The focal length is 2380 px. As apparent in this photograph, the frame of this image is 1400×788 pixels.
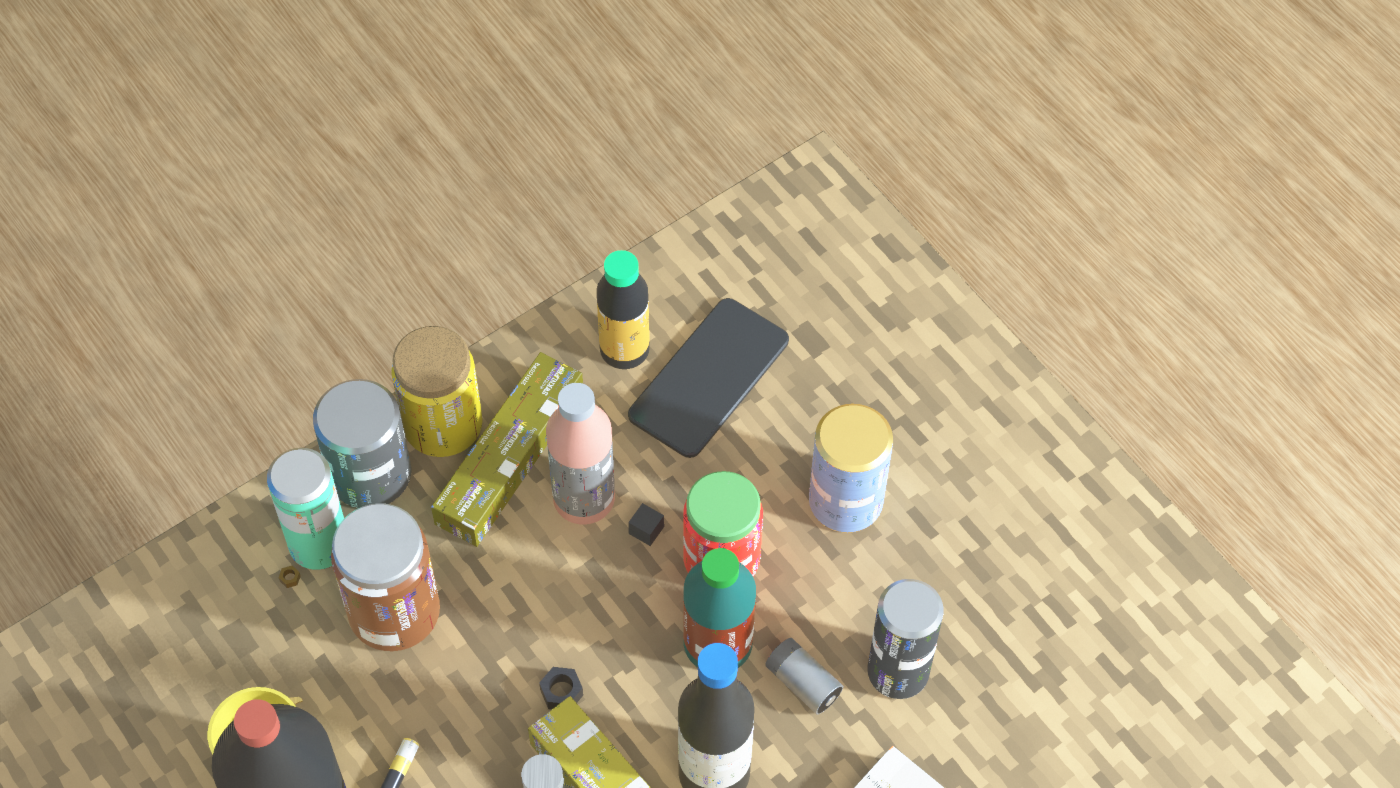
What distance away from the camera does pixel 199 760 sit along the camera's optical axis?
1.99 meters

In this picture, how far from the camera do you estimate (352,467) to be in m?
2.04

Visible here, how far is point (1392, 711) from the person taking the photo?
3.00 m

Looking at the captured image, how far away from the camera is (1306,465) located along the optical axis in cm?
317.6

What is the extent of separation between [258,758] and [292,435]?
1.52m

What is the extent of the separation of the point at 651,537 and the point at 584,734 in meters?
0.20

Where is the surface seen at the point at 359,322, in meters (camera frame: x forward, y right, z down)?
(3.278, -0.469, -0.098)

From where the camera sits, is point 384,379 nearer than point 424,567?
No

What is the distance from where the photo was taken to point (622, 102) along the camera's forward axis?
3467 millimetres

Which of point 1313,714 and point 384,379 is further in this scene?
point 384,379

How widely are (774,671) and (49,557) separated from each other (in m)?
1.41

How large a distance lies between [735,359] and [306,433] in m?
1.16

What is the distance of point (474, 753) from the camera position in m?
2.00

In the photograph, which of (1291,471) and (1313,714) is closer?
(1313,714)

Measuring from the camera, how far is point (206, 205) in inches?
132.77

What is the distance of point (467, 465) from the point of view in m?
2.09

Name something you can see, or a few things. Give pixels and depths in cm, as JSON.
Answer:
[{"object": "bottle", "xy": [719, 605], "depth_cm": 193.3}, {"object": "jar", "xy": [385, 577], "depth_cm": 192.7}]

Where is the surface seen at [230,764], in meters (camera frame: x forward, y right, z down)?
(1.714, -0.338, 0.267)
